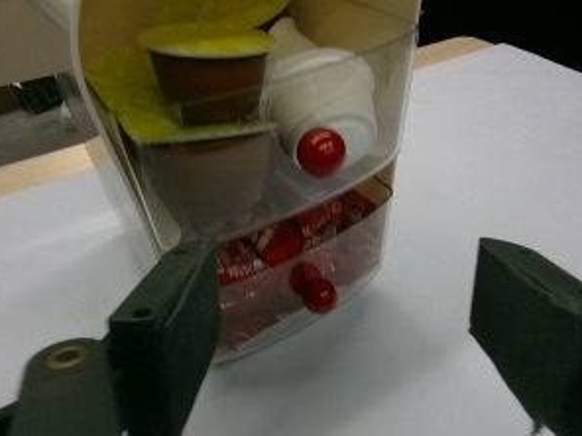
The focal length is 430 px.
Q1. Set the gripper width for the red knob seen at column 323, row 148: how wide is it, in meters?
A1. Somewhere near 0.016 m.

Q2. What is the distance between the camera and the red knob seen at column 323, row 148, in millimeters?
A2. The camera is 145 mm from the red knob seen at column 323, row 148.

